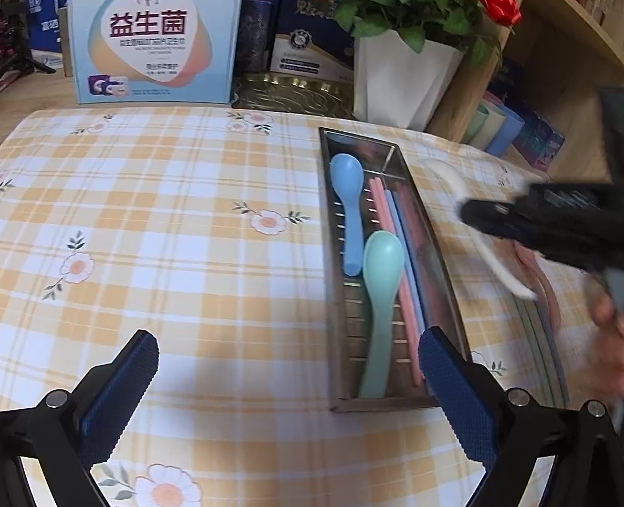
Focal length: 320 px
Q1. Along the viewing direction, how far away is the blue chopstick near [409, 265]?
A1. 27.9 cm

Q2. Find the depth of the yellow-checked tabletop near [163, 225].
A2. 25.2 cm

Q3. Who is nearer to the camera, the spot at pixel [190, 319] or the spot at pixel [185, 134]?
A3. The spot at pixel [190, 319]

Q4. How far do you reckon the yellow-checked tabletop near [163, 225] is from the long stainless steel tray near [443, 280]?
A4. 23.1 cm

